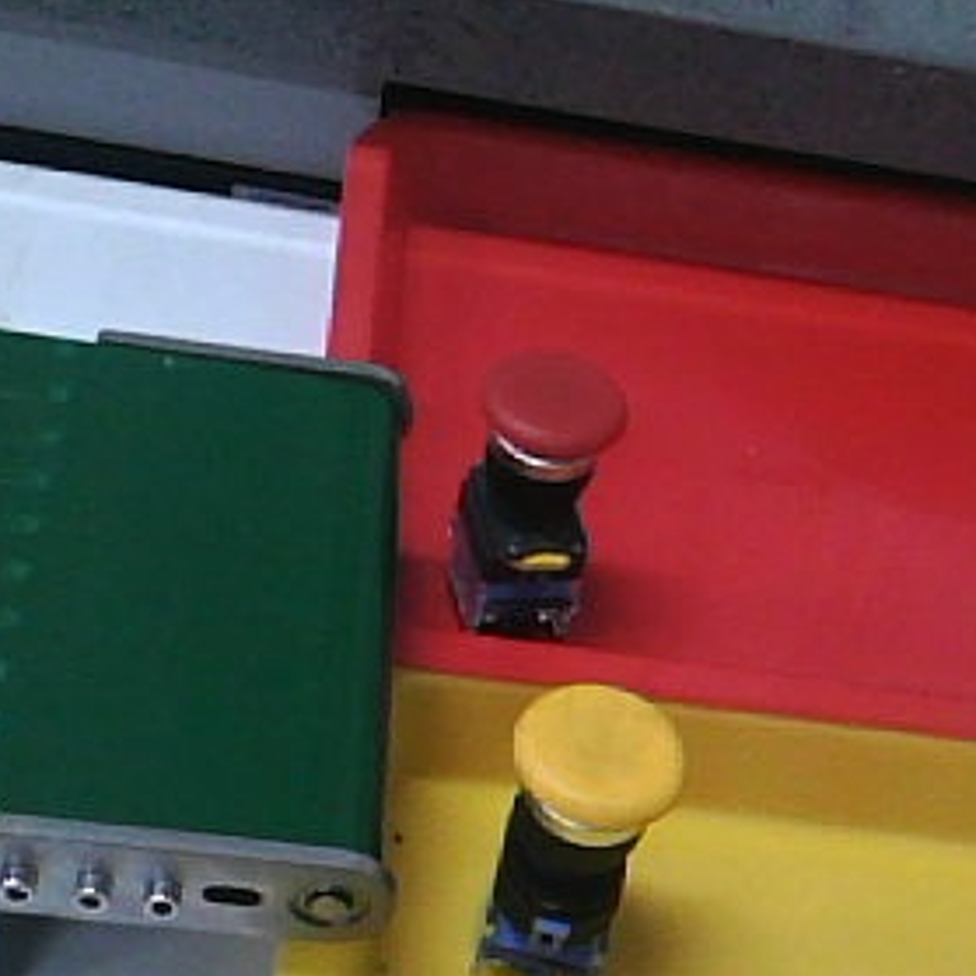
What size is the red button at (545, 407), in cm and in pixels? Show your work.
True size ≈ 3.6 cm
Opposite edges: (484, 407), (624, 407)
Apparent size = 624 - 484 = 140 px
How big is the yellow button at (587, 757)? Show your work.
True size ≈ 3.6 cm
Opposite edges: (515, 757), (683, 757)
Apparent size = 683 - 515 = 168 px
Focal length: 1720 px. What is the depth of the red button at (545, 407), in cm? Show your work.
Distance = focal length × true size / apparent size = 1720 × 3.6 / 140 = 44.2 cm
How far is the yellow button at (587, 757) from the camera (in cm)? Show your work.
Distance = focal length × true size / apparent size = 1720 × 3.6 / 168 = 36.9 cm
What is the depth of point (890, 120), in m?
0.56
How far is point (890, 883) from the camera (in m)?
0.45
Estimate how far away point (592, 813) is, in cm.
35.5
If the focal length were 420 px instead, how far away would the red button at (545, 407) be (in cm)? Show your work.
Distance = focal length × true size / apparent size = 420 × 3.6 / 140 = 10.8 cm
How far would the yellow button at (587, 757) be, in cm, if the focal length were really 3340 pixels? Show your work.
Distance = focal length × true size / apparent size = 3340 × 3.6 / 168 = 71.6 cm
